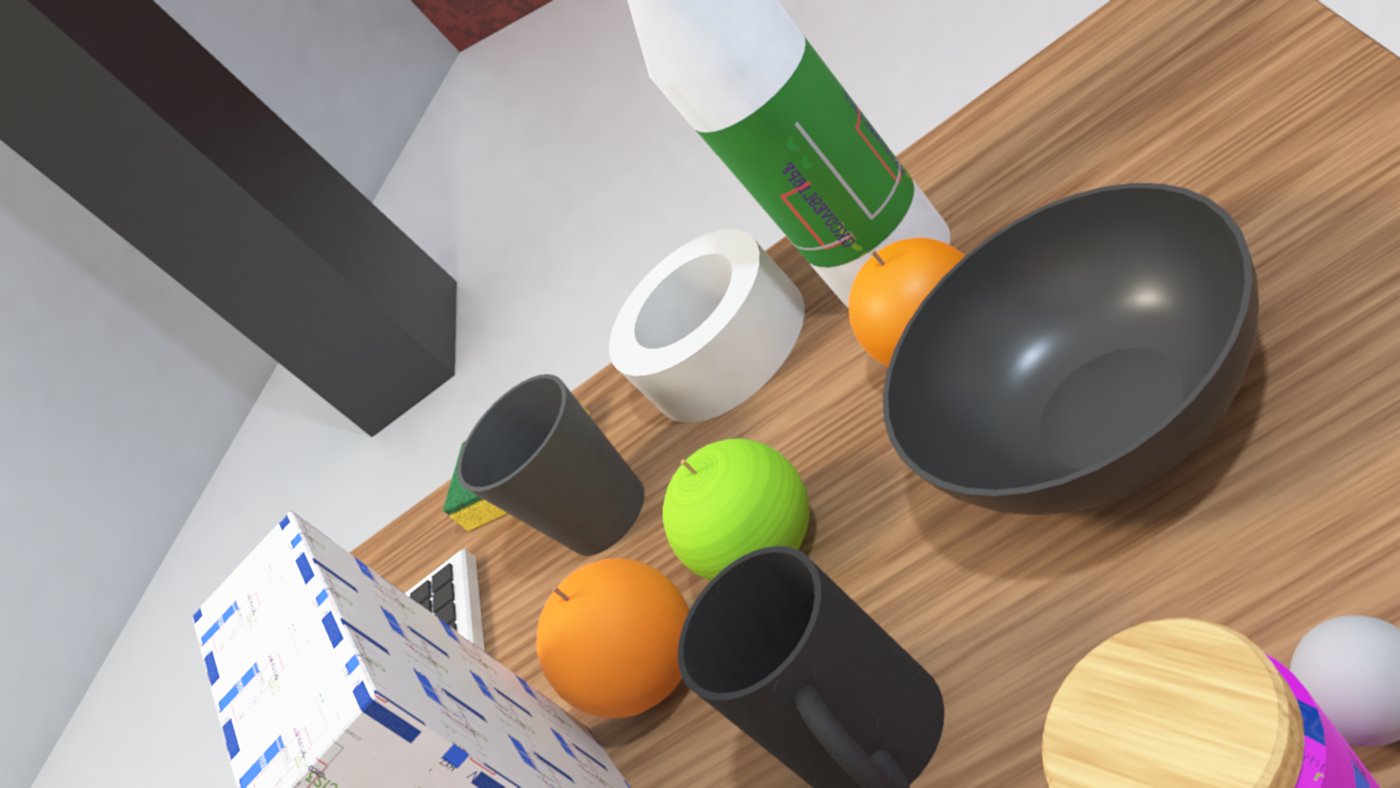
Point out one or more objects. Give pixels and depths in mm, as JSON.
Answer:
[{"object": "cup", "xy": [560, 475], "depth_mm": 765}]

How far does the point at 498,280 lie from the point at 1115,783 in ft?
8.61

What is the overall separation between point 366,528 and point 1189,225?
217.0 cm

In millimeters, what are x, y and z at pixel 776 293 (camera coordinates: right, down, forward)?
(46, -60, 815)

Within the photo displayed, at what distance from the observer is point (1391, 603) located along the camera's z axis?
48.7 centimetres

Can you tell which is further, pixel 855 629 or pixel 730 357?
pixel 730 357

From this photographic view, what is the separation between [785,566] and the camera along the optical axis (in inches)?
22.47

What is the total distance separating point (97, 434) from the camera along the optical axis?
120.09 inches

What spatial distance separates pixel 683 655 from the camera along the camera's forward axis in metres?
0.56

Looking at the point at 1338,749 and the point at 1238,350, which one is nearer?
the point at 1338,749

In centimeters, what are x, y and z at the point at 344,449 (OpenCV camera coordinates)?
(-74.6, 11.6, 286.7)

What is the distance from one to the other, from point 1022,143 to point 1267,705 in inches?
19.77

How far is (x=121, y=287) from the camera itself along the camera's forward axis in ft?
10.39

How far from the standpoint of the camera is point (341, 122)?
375.6 cm

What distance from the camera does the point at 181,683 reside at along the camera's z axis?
8.722ft

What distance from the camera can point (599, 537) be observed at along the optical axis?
2.627 ft

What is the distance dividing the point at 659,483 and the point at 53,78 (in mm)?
1914

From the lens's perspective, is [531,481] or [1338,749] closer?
[1338,749]
